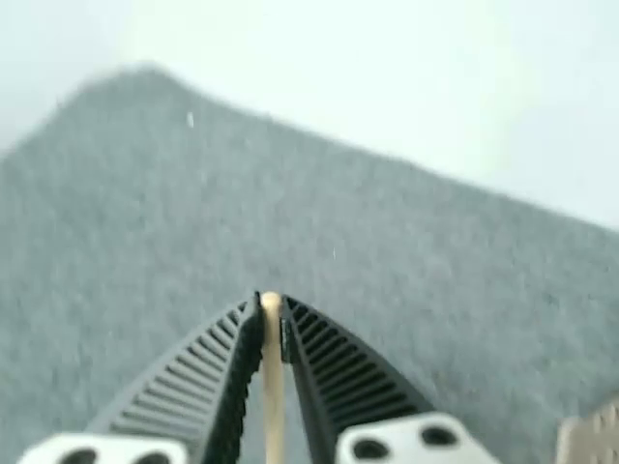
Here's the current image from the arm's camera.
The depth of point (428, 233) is 15.7 in.
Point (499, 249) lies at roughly 15.5 in from the camera.
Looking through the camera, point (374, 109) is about 18.6 in away.
